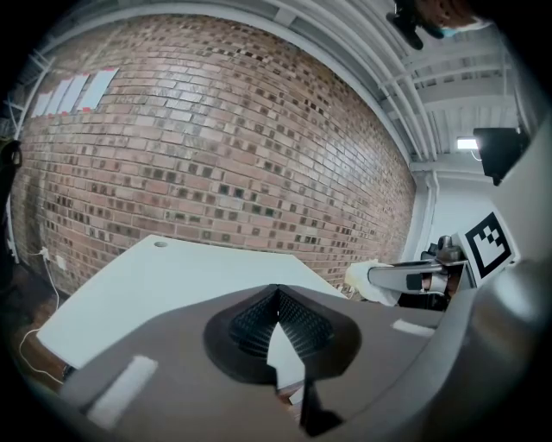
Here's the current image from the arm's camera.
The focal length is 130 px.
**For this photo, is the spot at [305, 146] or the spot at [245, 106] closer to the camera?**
the spot at [245, 106]

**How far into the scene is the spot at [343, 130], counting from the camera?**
33.3 inches

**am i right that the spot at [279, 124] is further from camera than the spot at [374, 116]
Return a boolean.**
false

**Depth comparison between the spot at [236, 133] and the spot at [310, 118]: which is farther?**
the spot at [310, 118]

